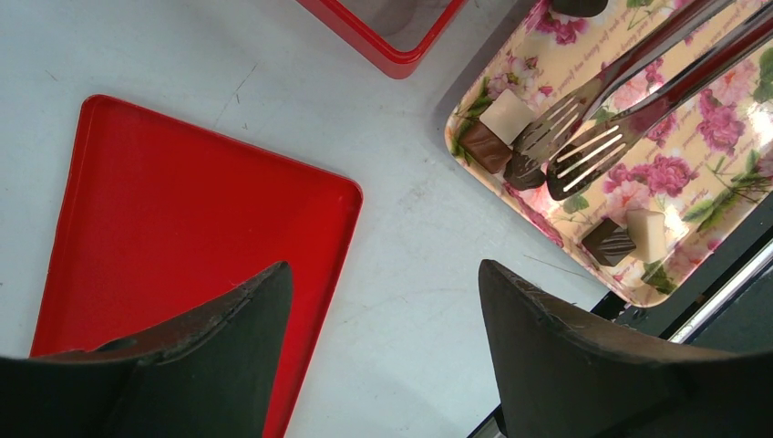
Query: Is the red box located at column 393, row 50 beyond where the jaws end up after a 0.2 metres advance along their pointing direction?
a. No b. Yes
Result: a
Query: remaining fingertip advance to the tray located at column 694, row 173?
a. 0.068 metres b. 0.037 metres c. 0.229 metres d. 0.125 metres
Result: d
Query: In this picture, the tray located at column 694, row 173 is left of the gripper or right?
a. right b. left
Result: a
